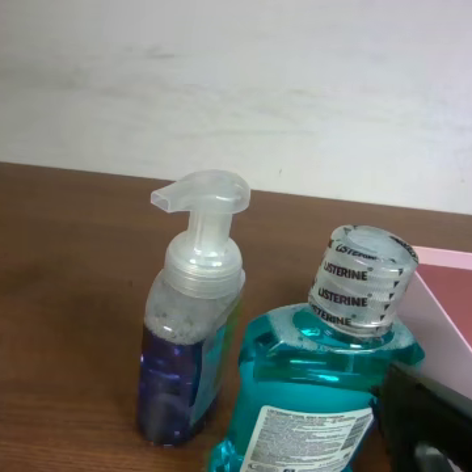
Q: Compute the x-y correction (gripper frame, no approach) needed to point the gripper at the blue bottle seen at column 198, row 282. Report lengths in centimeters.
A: right by 1.2 / down by 4.2
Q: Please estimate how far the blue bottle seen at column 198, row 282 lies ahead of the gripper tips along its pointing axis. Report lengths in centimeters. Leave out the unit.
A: 11.1
